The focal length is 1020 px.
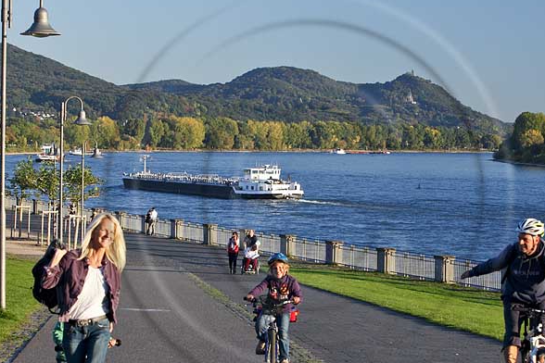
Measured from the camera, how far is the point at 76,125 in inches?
1517

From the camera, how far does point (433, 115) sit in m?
11.5

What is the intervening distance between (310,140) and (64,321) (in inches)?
330

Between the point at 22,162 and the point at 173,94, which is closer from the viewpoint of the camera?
the point at 173,94

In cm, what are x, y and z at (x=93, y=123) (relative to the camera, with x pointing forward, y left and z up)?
(3171, 555, 179)

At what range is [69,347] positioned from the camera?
29.0 feet

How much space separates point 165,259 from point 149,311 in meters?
19.5

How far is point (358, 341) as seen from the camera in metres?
16.1

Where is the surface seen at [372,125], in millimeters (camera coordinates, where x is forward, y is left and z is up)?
(13330, -1309, 737)

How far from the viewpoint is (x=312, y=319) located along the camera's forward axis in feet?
63.2

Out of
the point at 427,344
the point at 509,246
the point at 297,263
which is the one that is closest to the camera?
the point at 509,246

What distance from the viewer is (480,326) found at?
724 inches

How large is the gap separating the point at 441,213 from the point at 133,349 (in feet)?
219

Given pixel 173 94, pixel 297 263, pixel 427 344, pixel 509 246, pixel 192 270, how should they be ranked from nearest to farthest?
pixel 509 246 → pixel 173 94 → pixel 427 344 → pixel 192 270 → pixel 297 263

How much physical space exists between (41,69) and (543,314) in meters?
26.2

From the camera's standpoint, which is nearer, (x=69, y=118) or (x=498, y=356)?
(x=498, y=356)

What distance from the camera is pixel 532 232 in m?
9.77

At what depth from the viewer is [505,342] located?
10.2 meters

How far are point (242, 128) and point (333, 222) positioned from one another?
198ft

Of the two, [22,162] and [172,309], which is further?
[22,162]

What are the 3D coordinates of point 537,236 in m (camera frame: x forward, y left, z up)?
(9.81, -2.57, -0.54)

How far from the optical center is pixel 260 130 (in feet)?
54.3

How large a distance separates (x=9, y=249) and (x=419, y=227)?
100 feet
